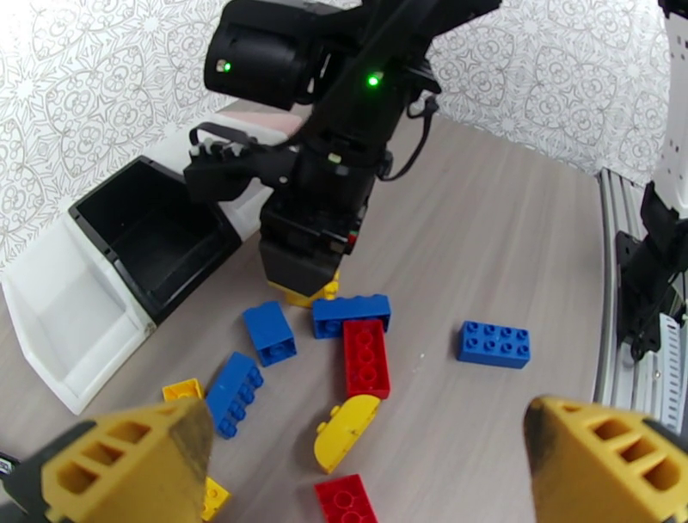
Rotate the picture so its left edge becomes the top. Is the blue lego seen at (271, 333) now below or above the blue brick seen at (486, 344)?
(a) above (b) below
(a) above

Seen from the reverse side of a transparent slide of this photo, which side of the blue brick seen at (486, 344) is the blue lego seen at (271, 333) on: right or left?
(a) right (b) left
(a) right

